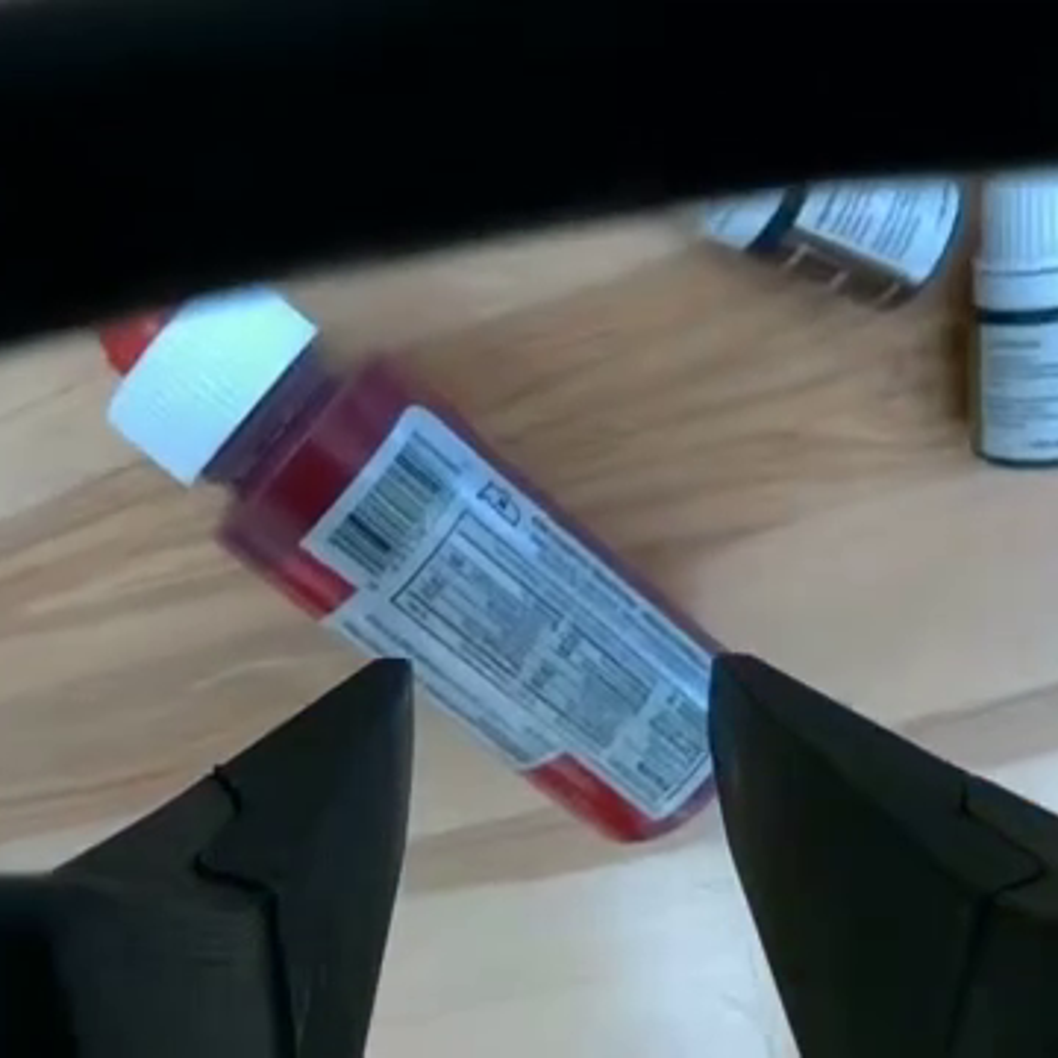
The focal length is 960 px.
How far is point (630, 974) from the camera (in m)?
0.194
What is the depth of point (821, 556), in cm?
16.1
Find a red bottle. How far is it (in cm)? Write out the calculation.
Position in the image: (401, 533)
Edge pixels: (351, 637), (493, 453)
Size in pixels = √((493 − 351)² + (637 − 453)²) = 232 px
True size ≈ 3.2 cm
Distance = focal length × true size ÷ size in pixels = 960 × 3.2 ÷ 232 = 13.2 cm
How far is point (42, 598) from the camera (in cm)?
15.8
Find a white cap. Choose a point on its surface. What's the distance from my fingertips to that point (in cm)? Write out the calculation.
Where the fingertips would meet: at (570, 704), depth ≈ 11.0 cm
White cap: at (236, 336), depth ≈ 12.2 cm
Forward = object depth − fingertip depth = 12.2 − 11.0 = 1.2 cm
Right of the fingertips ≈ -4.1 cm
Down from the fingertips ≈ -4.5 cm
Distance = √(forward² + right² + down²) = √(1.2² + (-4.1)² + (-4.5)²) = 6.2 cm
